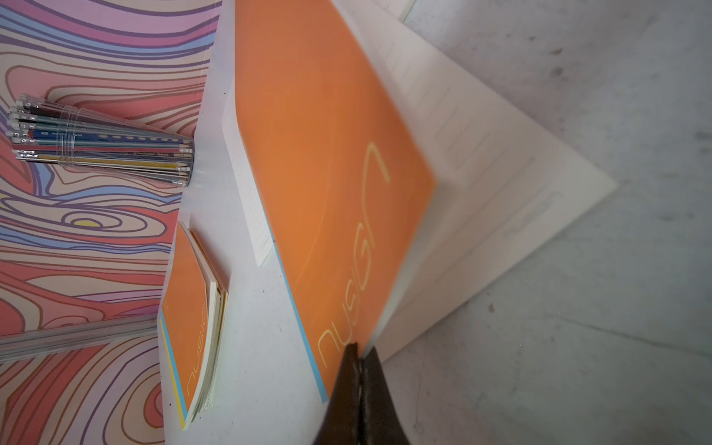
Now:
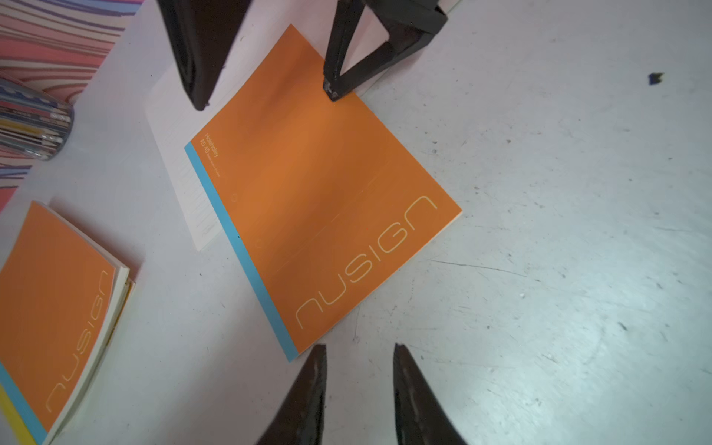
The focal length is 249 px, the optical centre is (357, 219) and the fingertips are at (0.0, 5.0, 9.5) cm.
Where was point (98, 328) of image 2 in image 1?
[205, 332]
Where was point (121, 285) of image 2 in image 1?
[214, 296]
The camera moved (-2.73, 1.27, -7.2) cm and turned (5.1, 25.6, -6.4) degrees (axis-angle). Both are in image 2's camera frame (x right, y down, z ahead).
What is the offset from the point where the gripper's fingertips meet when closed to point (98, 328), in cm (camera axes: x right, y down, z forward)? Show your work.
Match in image 1: (205, 332)
Lens distortion: small
Corrected for the turn = (205, 332) rotated by (-5.1, -25.6, 6.4) degrees = (-76, 402)
Disparity in x = -76 - 98 = -174 px
Pixels from centre = -76 - 357 = -433 px
Depth = (focal length * move right - pixels from centre * move ahead) / disparity = (249 * (-2.73) - (-433) * (-7.2)) / (-174) = (-679.77 - 3117.6) / (-174) = -3797.37 / (-174) = 21.8 cm
Right of the camera ≈ -22.8 cm
Down from the camera ≈ 9.0 cm
From the fingertips = (right, down, depth) - fingertips = (-22.8, 9.0, 21.8) - (0.0, 5.0, 9.5) = (-22.8, 4.0, 12.3) cm
Between the fingers? no
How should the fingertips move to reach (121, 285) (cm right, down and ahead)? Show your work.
Match in image 1: (214, 296)
Lens distortion: small
Corrected for the turn = (214, 296) rotated by (-5.1, -25.6, 6.4) degrees = (-36, 337)
Disparity in x = -36 - 121 = -157 px
Pixels from centre = -36 - 357 = -393 px
Depth = (focal length * move right - pixels from centre * move ahead) / disparity = (249 * (-2.73) - (-393) * (-7.2)) / (-157) = (-679.77 - 2829.6) / (-157) = -3509.37 / (-157) = 22.4 cm
Right of the camera ≈ -21.3 cm
Down from the camera ≈ 5.6 cm
From the fingertips = (right, down, depth) - fingertips = (-21.3, 5.6, 22.4) - (0.0, 5.0, 9.5) = (-21.3, 0.6, 12.9) cm
Between the fingers? no
